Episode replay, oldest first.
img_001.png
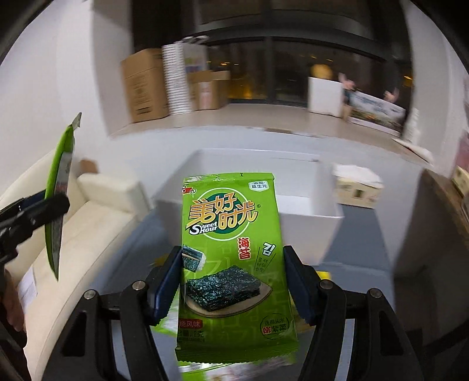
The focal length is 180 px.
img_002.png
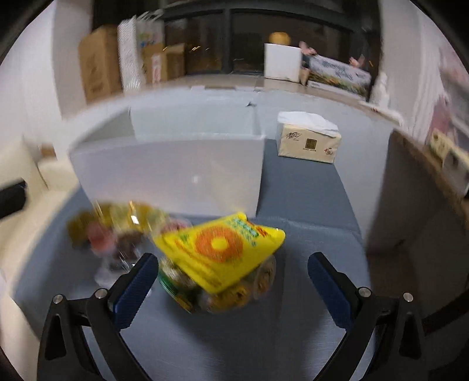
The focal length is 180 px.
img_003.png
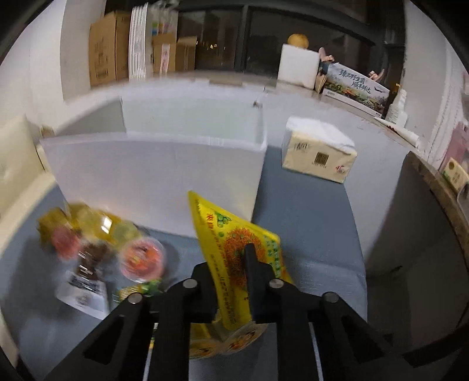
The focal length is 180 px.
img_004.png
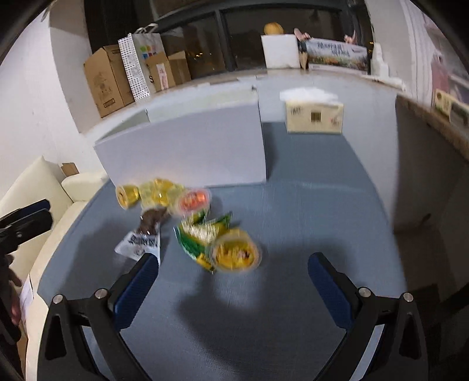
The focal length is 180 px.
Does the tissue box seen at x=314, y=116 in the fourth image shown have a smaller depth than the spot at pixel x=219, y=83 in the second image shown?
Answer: Yes.
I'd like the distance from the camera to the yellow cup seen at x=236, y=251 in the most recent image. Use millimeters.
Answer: 156 mm.
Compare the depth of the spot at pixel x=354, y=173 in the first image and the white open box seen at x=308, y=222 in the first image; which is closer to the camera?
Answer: The white open box seen at x=308, y=222 in the first image.
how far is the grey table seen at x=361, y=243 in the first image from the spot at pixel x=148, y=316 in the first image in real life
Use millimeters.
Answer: 394 mm.
